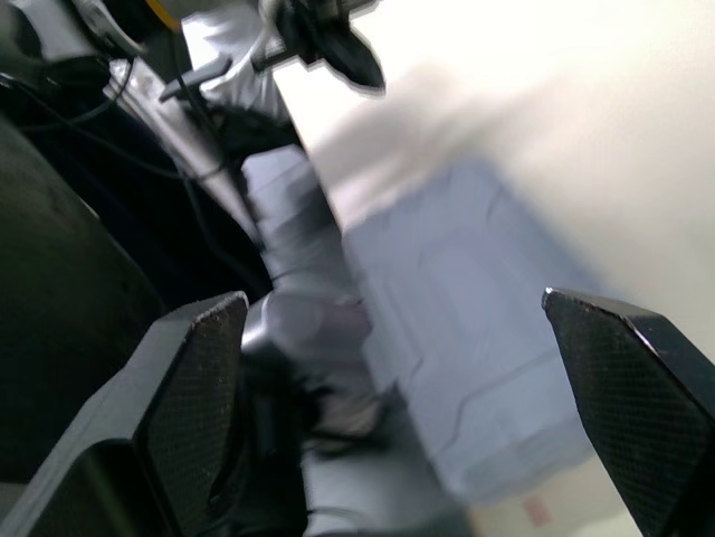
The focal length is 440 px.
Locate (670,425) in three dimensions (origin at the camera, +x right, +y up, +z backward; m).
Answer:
(0.045, -0.023, -0.062)

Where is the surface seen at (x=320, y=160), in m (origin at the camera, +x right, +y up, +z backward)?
(-0.045, 0.118, -0.472)

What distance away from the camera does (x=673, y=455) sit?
0.062m

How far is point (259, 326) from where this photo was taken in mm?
447

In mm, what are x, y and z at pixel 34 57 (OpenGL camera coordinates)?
(-241, 156, -314)

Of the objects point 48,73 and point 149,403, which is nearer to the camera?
point 149,403

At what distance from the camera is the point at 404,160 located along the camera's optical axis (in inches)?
15.73

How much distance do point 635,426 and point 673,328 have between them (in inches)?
0.68

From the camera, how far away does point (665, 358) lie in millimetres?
64

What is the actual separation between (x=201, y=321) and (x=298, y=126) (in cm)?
49.7

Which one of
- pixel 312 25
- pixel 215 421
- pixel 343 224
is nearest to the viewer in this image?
pixel 215 421

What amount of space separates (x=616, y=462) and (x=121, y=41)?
39.7 cm

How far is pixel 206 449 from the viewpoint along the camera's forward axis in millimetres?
75

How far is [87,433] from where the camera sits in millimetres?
57

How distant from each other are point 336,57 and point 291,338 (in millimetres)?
275

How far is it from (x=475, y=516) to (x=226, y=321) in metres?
0.178

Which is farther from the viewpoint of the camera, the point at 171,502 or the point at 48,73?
the point at 48,73

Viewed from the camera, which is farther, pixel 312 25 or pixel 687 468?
pixel 312 25

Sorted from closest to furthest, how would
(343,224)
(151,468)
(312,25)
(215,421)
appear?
1. (151,468)
2. (215,421)
3. (312,25)
4. (343,224)

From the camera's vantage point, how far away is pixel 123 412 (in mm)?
58

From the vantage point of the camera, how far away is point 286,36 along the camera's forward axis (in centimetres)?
31.9

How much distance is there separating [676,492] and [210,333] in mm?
77

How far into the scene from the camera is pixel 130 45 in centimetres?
32.9
